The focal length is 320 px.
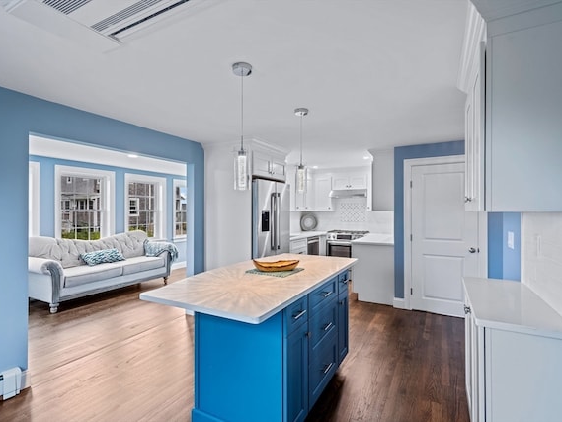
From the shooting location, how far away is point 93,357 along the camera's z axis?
2.94 meters

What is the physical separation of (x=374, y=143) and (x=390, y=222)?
1933 millimetres

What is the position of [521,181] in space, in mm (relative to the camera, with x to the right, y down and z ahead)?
(1010, -124, 1348)

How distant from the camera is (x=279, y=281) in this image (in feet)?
7.25

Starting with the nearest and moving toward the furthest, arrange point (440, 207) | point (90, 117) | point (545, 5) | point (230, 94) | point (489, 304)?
point (545, 5) → point (489, 304) → point (230, 94) → point (90, 117) → point (440, 207)

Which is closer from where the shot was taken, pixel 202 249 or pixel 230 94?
pixel 230 94

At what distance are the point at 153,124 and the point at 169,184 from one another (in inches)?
170

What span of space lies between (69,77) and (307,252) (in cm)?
476

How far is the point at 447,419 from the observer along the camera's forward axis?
2068mm

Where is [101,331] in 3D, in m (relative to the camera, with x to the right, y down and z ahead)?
(-2.06, 1.38, 3.58)

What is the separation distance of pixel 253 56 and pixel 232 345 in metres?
1.69

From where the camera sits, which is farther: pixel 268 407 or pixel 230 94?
pixel 230 94

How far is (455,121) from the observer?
3188 millimetres

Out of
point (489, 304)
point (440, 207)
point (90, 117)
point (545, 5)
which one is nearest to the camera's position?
point (545, 5)

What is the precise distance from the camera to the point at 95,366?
2766mm

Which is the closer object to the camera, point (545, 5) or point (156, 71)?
point (545, 5)

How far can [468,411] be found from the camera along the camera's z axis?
83.5 inches

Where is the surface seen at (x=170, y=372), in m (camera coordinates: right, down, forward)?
(-0.94, 1.36, 2.67)

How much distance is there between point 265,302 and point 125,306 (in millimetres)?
3681

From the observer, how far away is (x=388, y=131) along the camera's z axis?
3614 millimetres

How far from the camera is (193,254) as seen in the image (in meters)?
4.10

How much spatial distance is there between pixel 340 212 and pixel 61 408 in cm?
576

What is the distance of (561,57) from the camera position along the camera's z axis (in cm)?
129
